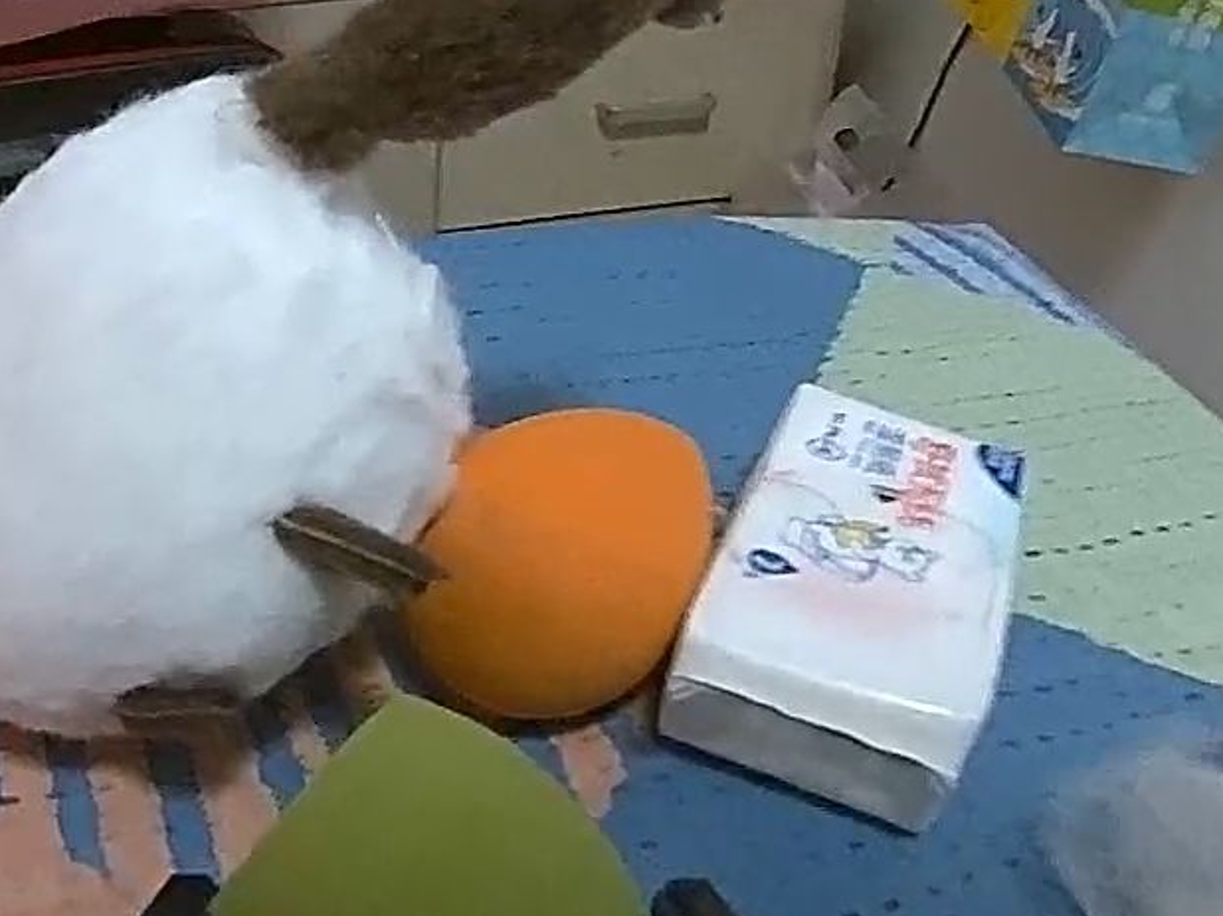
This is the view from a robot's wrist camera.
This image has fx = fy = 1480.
Looking from the camera, on which side of the tissue pack would you fail to find the orange sponge, left or right?

Right.

If a robot used the white plush toy's position as its estimate of where the tissue pack is, which way would that estimate be off in the image, right or left?

Left.

If the camera pans steadily, which direction, right or left, makes the white plush toy drop out of view soonest?

Right.

